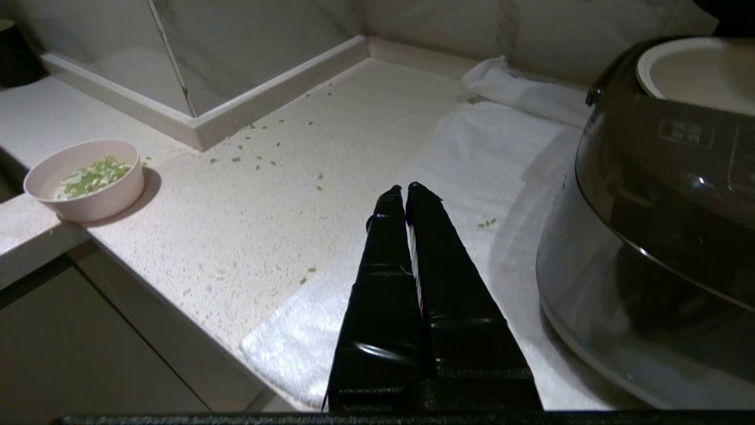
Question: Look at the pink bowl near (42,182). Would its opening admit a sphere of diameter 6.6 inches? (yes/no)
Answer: no

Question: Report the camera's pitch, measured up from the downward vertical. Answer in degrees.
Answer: about 46 deg

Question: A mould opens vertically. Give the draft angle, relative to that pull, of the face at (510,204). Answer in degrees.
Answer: about 87 deg

